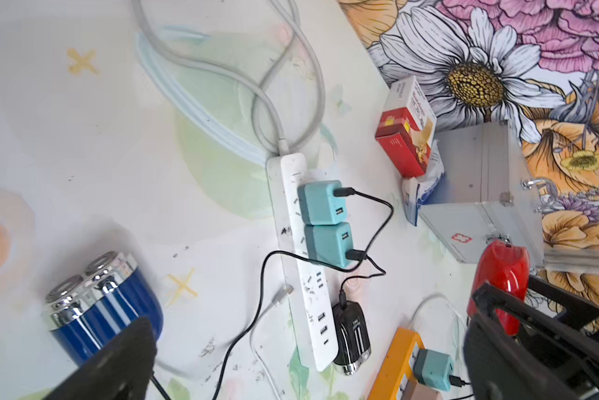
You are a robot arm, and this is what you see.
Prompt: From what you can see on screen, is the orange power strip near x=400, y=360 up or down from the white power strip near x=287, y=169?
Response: down

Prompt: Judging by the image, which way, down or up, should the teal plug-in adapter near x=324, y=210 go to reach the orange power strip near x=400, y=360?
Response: down

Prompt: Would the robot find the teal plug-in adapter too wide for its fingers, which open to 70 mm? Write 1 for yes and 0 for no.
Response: 0

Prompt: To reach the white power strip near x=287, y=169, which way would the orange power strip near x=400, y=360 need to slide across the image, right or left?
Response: left

